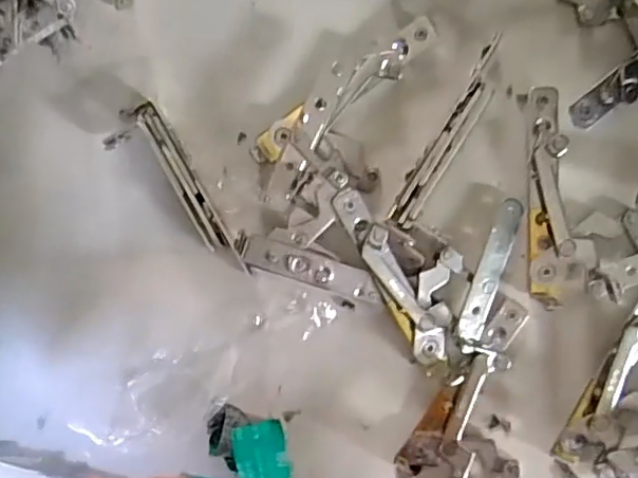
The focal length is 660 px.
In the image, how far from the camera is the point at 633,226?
1.431 ft

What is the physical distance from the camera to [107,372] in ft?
1.587

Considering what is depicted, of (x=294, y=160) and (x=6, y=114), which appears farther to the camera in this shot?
(x=6, y=114)

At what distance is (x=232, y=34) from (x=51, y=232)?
0.195m

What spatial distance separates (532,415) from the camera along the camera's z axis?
0.460 meters

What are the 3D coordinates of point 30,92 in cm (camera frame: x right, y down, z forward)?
(-20.5, -10.4, 47.9)

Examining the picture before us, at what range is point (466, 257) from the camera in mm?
453

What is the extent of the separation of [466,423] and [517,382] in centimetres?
4.7

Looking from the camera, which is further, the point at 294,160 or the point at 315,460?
the point at 315,460

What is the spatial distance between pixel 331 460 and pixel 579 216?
0.248 metres

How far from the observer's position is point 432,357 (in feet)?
1.513

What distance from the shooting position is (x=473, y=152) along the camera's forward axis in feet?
1.488

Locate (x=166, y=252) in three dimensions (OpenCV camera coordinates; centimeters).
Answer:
(-10.9, 1.0, 47.8)

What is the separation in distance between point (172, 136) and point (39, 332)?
0.580 feet

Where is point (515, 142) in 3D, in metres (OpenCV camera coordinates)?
(0.134, -0.066, 0.446)

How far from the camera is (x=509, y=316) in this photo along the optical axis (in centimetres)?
45.4

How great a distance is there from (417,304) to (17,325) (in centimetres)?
29.4

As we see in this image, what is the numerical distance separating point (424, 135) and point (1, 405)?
0.365 metres

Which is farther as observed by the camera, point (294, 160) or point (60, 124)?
point (60, 124)

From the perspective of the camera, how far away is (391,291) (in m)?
0.438

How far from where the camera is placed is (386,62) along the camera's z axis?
439 mm
